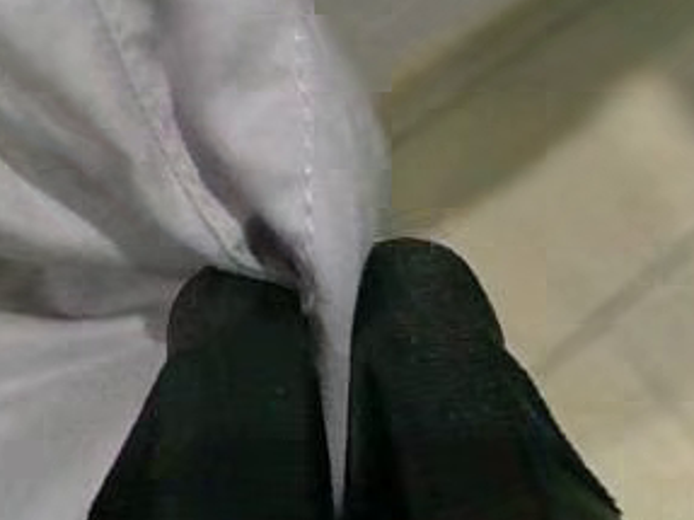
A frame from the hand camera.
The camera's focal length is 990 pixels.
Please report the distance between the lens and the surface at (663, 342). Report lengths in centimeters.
69.8 centimeters or so.

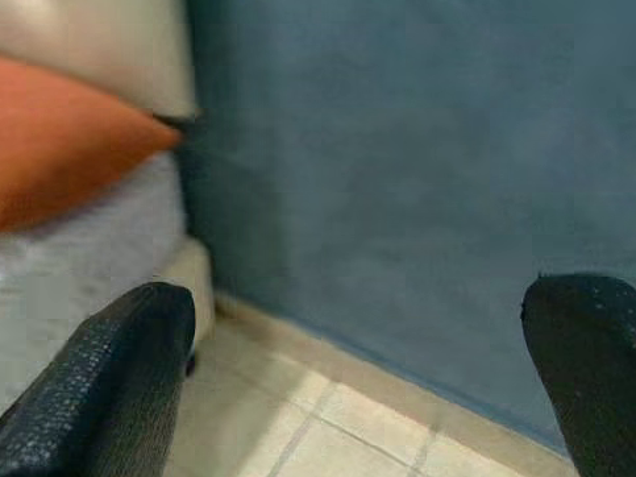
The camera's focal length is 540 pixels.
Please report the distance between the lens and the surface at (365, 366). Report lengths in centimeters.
84.7 centimeters or so.

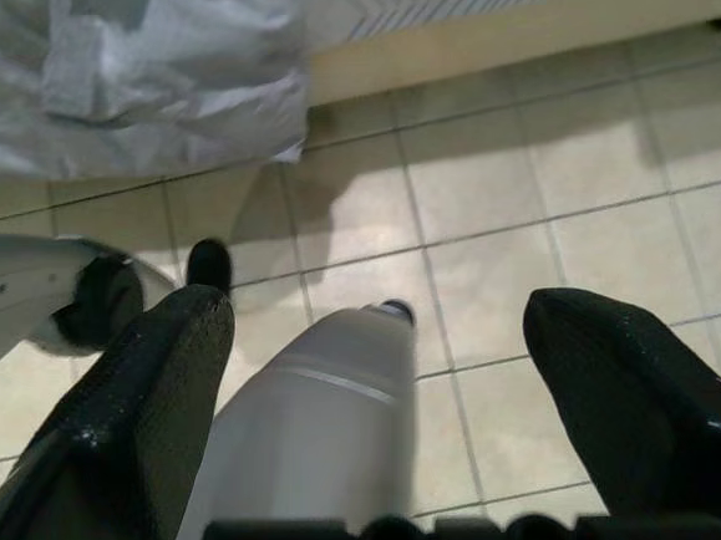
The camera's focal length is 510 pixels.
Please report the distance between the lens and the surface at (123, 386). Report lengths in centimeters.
6.3 centimeters or so.

